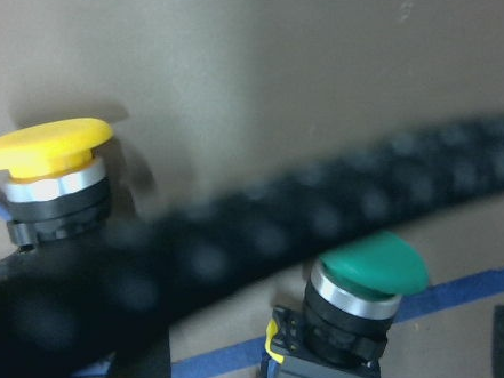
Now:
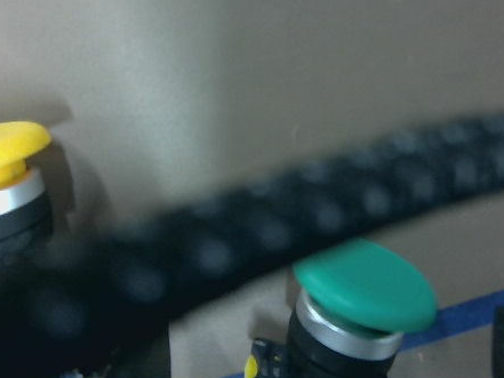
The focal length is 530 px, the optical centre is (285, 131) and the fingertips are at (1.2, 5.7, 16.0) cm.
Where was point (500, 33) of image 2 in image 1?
[486, 50]
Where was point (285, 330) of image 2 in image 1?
[301, 298]
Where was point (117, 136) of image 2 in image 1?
[164, 132]
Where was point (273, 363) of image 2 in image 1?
[291, 326]
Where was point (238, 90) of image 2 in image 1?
[265, 96]
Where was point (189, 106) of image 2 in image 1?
[224, 108]
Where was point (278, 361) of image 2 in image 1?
[294, 324]
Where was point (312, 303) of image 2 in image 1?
[325, 271]
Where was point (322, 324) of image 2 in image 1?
[333, 288]
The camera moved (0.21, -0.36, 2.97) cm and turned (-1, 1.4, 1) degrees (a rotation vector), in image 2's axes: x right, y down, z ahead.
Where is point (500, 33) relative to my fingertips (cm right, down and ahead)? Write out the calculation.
Match in image 1: (486, 50)
Lens distortion: small
Corrected for the turn = (486, 50) rotated by (1, -1.4, -1) degrees = (470, 38)
Disparity in x = 470 − 500 = -30 px
Pixels from centre = 470 − 285 = 185 px
Depth = (focal length × move right − pixels from centre × move ahead) / disparity = (530 × 0.21 − 185 × 2.97) / (-30) = (111.3 − 549.45) / (-30) = -438.15 / (-30) = 14.6 cm
Right of the camera = (x − centre x) × depth / focal length = (500 − 285) × 14.6 / 530 = 5.9 cm
Down from the camera = (y − centre y) × depth / focal length = (33 − 131) × 14.6 / 530 = -2.7 cm
From the fingertips = (right, down, depth) − fingertips = (5.9, -2.7, 14.6) − (1.2, 5.7, 16.0) = (4.7, -8.4, -1.4) cm
Is that point where the fingertips would close? no
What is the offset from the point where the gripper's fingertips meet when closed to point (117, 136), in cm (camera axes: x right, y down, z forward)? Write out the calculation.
Match in image 1: (164, 132)
Lens distortion: small
Corrected for the turn = (164, 132) rotated by (1, -1.4, -1) degrees = (150, 125)
Disparity in x = 150 − 117 = 33 px
Pixels from centre = 150 − 285 = -135 px
Depth = (focal length × move right − pixels from centre × move ahead) / disparity = (530 × 0.21 − (-135) × 2.97) / 33 = (111.3 − (-400.95)) / 33 = 512.25 / 33 = 15.5 cm
Right of the camera = (x − centre x) × depth / focal length = (117 − 285) × 15.5 / 530 = -4.9 cm
Down from the camera = (y − centre y) × depth / focal length = (136 − 131) × 15.5 / 530 = 0.1 cm
From the fingertips = (right, down, depth) − fingertips = (-4.9, 0.1, 15.5) − (1.2, 5.7, 16.0) = (-6.1, -5.6, -0.5) cm
Is that point where the fingertips would close? no
